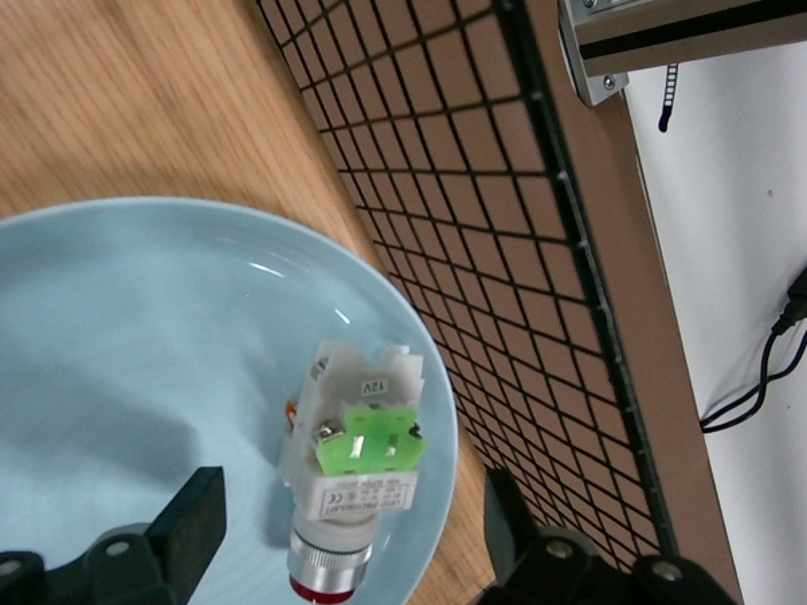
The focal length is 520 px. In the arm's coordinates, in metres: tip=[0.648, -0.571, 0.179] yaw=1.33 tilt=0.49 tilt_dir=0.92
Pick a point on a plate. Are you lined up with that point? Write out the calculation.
Plate: pixel (101, 356)
Where the gripper would land: (354, 504)
Offset right in the image ≈ -0.064 m
Offset up in the image ≈ 0.054 m
Image right, in the arm's axes = (cos(yaw), sin(yaw)) = (cos(1.33), sin(1.33)) = (0.238, 0.971)
Image up, in the arm's axes = (-sin(yaw), cos(yaw)) = (-0.971, 0.238)
Move = offset right · image right + offset up · image up = -0.064 · (0.238, 0.971) + 0.054 · (-0.971, 0.238) = (-0.068, -0.049) m
Goal = tip + move = (0.648, -0.571) + (-0.068, -0.049) = (0.580, -0.620) m
Distance to move = √((-0.068)² + (-0.049)²) = 0.084 m
Lined up (within 0.02 m)? 0.084 ≥ 0.02, so no
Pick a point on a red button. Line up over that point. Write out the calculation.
Red button: pixel (351, 480)
Where the gripper would land: (354, 504)
Offset right in the image ≈ -0.003 m
Offset up in the image ≈ 0.014 m
Image right, in the arm's axes = (cos(yaw), sin(yaw)) = (cos(1.33), sin(1.33)) = (0.238, 0.971)
Image up, in the arm's axes = (-sin(yaw), cos(yaw)) = (-0.971, 0.238)
Move = offset right · image right + offset up · image up = -0.003 · (0.238, 0.971) + 0.014 · (-0.971, 0.238) = (-0.014, 0.000) m
Goal = tip + move = (0.648, -0.571) + (-0.014, 0.000) = (0.634, -0.571) m
Distance to move = √((-0.014)² + 0.000²) = 0.014 m
Lined up already (within 0.02 m)? 0.014 < 0.02, so yes
